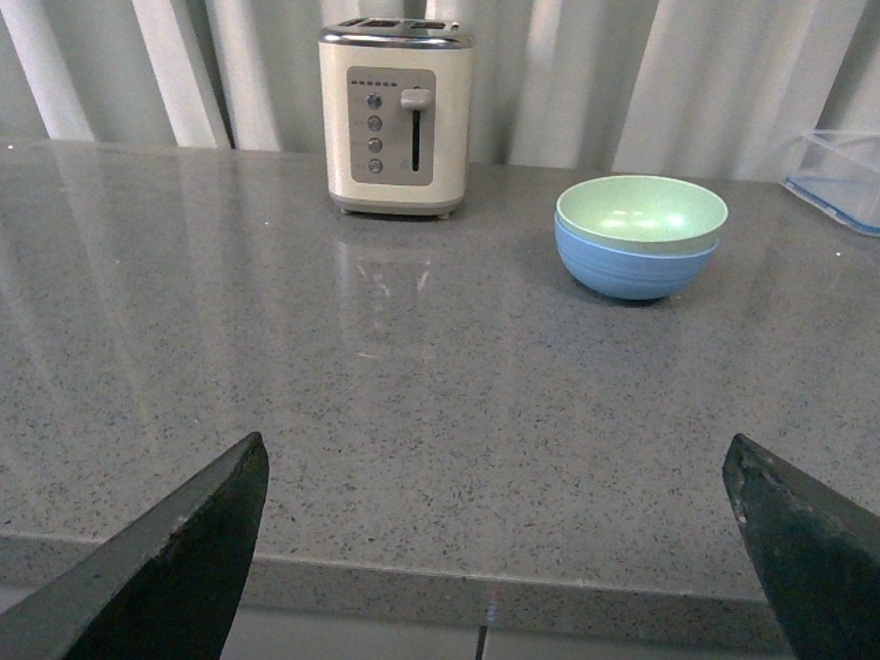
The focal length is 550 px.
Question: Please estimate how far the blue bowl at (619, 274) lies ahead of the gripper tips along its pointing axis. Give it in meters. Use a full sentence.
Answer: For the fingertips to be even with the blue bowl at (619, 274), the arm must advance 0.311 m.

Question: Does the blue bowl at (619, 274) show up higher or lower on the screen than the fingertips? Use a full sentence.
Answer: In the picture, the blue bowl at (619, 274) appears higher than the fingertips.

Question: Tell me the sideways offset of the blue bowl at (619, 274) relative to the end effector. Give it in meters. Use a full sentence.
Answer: The lateral move that lines the hand up with the blue bowl at (619, 274) is 0.129 m to the right.

